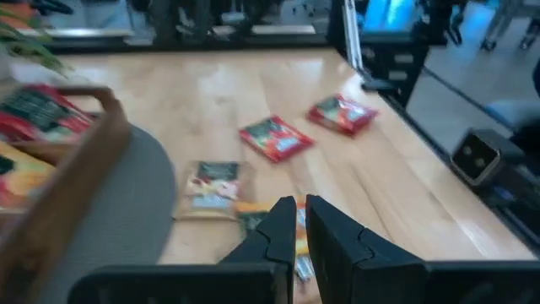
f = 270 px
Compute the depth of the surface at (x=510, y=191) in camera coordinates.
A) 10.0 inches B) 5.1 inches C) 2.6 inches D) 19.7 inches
A)

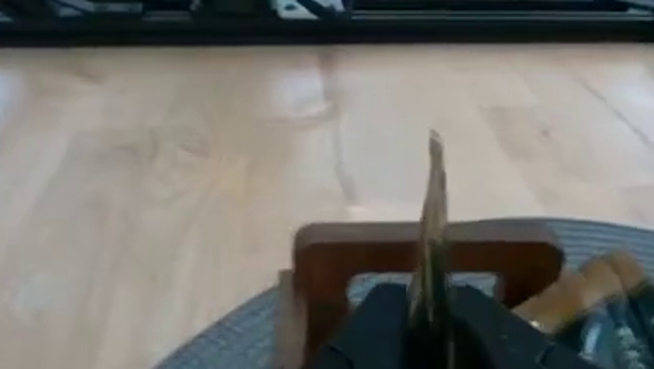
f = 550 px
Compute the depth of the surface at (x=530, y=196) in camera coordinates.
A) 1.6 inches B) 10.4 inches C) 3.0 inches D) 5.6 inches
B)

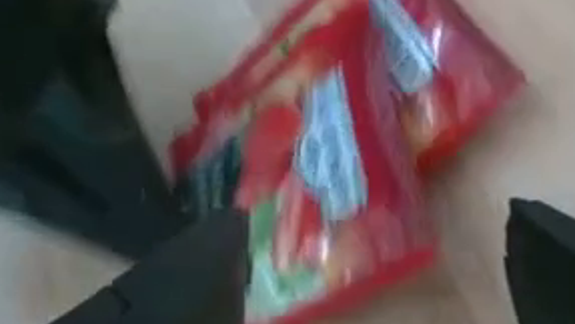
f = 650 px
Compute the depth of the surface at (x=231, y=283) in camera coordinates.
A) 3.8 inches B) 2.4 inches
A)

